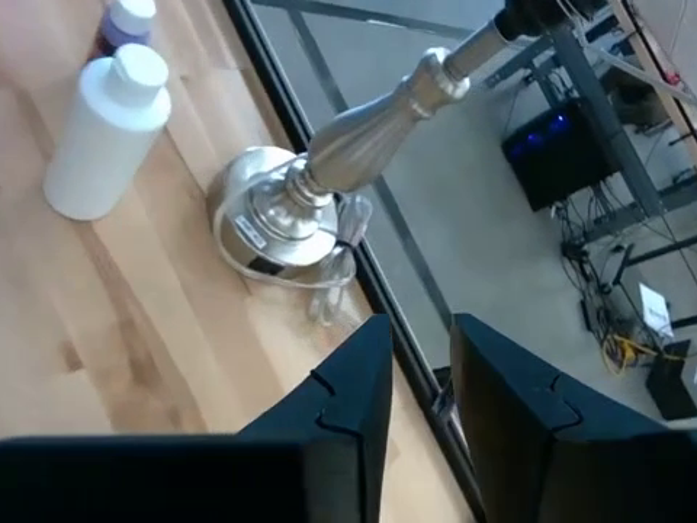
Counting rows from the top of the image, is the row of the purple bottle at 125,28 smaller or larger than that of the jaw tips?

Smaller.

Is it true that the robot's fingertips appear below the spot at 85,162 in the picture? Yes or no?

Yes.

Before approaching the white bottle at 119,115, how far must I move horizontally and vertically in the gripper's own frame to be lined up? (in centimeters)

Left 16.3 centimeters; up 3.8 centimeters.

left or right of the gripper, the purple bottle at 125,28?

Left.

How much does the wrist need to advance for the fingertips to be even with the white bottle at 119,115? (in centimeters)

18.3 centimeters.

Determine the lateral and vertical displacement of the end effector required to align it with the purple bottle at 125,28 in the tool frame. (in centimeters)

Left 20.6 centimeters; up 9.3 centimeters.

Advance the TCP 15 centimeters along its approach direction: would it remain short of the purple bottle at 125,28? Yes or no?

Yes.

